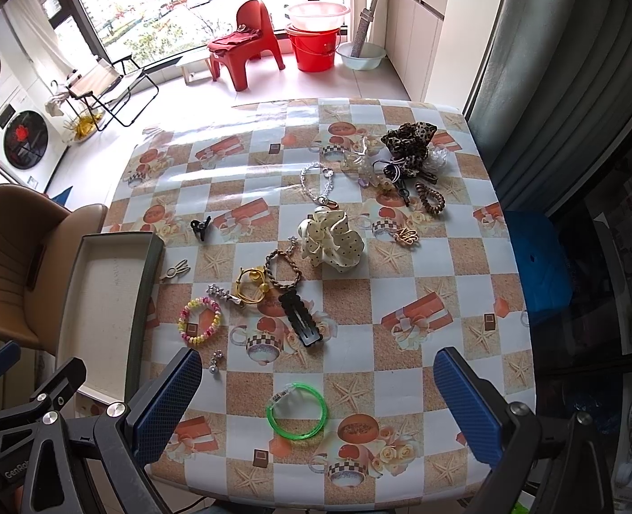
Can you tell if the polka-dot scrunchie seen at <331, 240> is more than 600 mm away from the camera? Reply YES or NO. NO
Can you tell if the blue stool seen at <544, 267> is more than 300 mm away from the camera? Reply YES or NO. YES
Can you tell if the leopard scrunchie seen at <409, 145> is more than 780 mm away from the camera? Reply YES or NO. NO
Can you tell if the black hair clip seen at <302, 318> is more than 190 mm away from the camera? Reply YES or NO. YES
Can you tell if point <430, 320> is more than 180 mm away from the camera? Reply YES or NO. YES
